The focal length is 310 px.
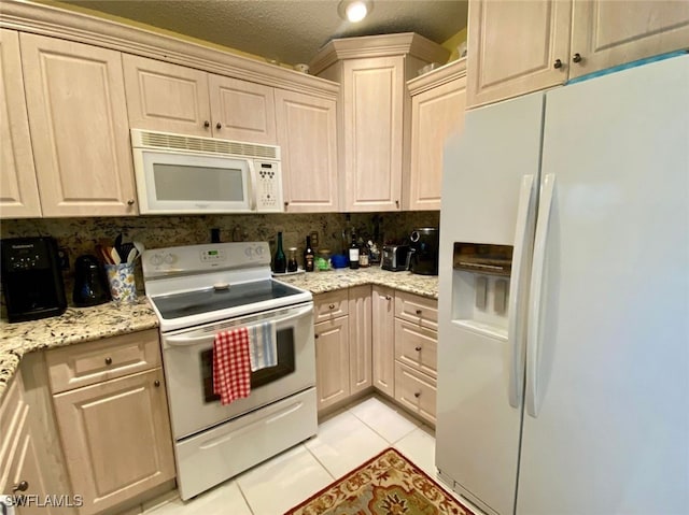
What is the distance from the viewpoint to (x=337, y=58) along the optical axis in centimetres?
209

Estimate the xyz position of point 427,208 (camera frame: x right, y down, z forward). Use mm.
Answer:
(571, -339, 2127)

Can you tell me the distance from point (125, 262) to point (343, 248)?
1552mm

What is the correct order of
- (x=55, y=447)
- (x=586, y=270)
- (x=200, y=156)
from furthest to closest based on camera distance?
(x=200, y=156) > (x=55, y=447) > (x=586, y=270)

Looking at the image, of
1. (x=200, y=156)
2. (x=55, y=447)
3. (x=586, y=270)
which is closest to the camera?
(x=586, y=270)

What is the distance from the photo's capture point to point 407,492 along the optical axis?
154cm

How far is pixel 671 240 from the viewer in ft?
2.75

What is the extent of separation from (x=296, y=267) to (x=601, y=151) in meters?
1.81

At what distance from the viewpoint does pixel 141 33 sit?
1.49m

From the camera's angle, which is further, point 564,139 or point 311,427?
point 311,427

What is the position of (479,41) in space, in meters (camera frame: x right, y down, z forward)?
(0.61, -0.97, 1.40)

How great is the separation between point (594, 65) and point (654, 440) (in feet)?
4.08

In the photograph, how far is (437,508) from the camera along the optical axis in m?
1.45

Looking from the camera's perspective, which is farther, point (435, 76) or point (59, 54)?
point (435, 76)

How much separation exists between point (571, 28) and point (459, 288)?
3.46 feet

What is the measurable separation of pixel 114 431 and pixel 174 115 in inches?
59.6

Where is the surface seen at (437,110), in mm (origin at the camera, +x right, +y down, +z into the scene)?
(592, -938, 1978)

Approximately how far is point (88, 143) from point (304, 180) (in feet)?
3.67

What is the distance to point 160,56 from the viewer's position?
155 cm

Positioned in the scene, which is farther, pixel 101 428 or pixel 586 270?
pixel 101 428

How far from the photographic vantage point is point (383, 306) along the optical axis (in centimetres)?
206

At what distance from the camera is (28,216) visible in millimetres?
1343

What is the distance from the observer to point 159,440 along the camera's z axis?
4.71ft
